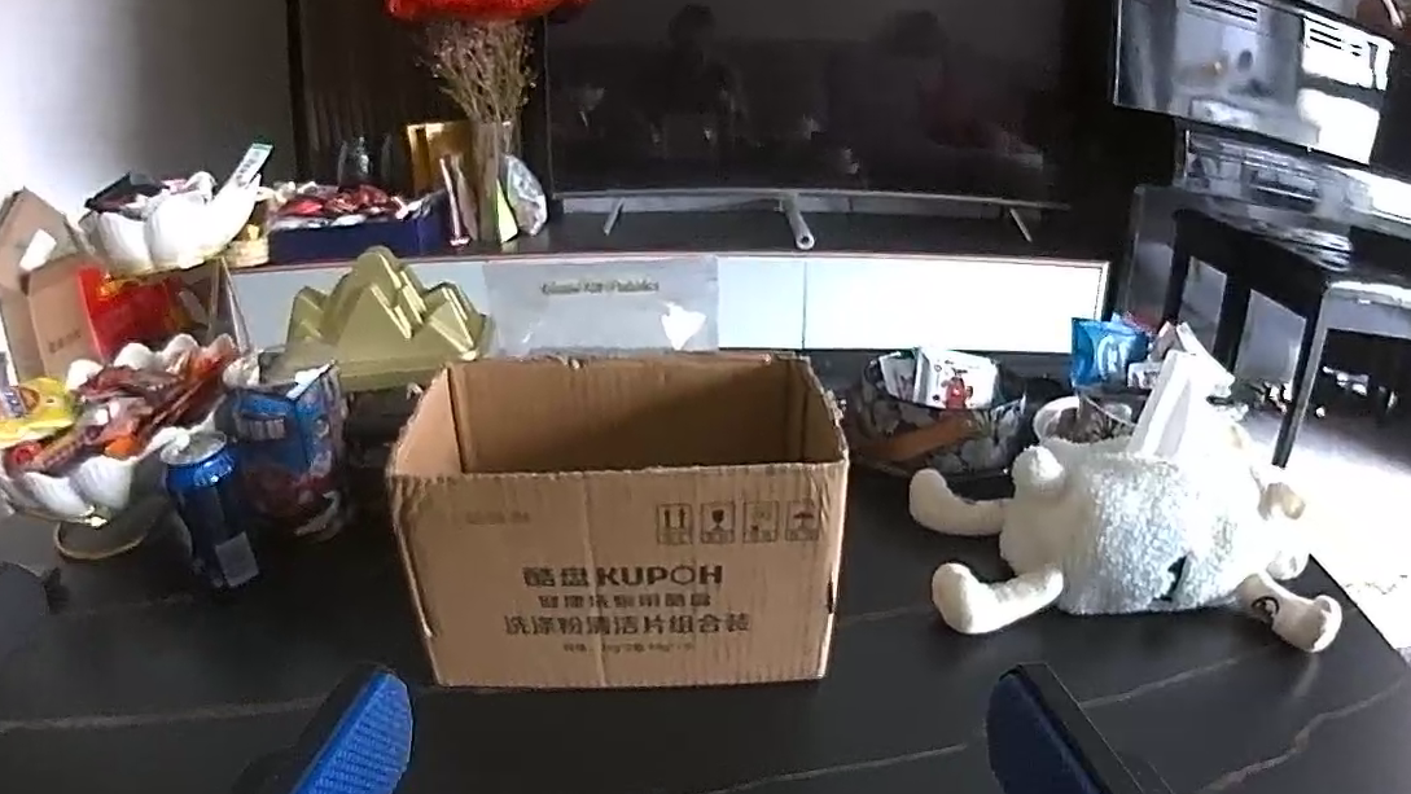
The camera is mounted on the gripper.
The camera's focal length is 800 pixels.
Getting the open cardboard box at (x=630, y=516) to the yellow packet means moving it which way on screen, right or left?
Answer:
left
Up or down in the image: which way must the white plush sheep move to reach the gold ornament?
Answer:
up
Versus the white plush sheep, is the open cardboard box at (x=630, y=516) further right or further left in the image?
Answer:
left
